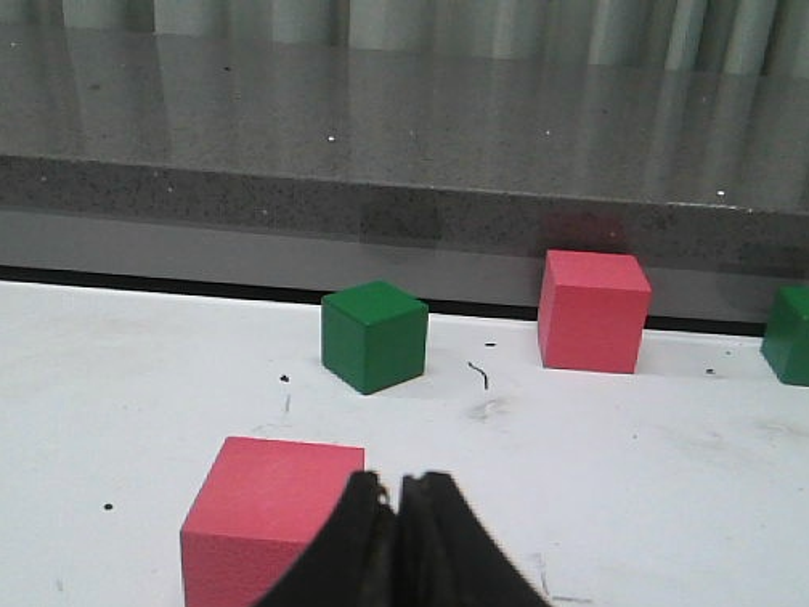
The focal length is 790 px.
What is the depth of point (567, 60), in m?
1.12
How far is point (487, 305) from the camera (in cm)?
58.1
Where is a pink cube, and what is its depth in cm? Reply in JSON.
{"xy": [594, 297], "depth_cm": 48.9}
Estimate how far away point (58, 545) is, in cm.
35.2
